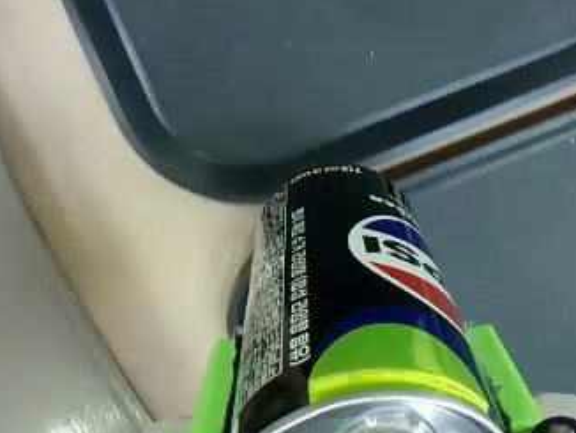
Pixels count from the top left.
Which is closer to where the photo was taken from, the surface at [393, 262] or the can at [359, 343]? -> The can at [359, 343]
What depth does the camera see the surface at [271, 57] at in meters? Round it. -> 0.26 m
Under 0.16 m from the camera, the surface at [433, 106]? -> No
